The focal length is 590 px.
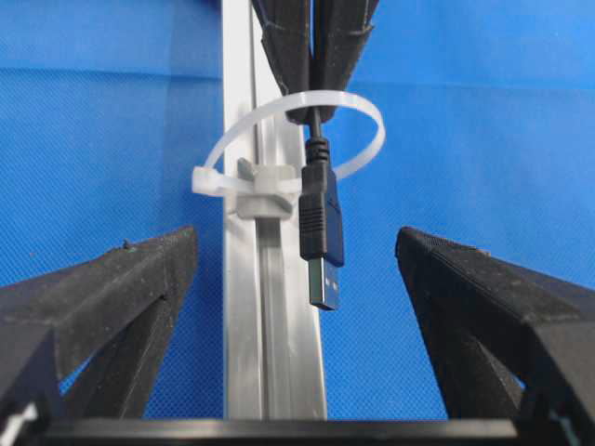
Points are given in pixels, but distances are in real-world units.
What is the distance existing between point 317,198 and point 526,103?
178 mm

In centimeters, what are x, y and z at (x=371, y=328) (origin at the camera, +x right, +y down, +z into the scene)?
(3.1, 4.0, 21.5)

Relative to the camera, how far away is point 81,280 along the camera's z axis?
10.0 cm

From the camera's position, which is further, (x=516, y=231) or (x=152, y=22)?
(x=152, y=22)

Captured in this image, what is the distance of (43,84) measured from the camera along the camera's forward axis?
10.05 inches

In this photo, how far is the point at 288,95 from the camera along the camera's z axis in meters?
0.162

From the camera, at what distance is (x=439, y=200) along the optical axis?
0.808 ft

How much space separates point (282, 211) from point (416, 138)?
0.082m

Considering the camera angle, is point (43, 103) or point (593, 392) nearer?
point (593, 392)

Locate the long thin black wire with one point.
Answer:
(321, 224)

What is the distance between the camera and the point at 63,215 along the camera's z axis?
0.740 ft

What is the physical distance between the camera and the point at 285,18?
5.95 inches

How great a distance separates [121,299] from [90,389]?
0.022m

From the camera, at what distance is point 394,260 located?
230mm

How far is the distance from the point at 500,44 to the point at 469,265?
0.218 m

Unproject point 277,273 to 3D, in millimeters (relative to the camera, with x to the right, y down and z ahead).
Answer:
(-3, 19, 210)

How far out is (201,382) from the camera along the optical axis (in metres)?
0.199

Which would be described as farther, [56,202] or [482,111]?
[482,111]
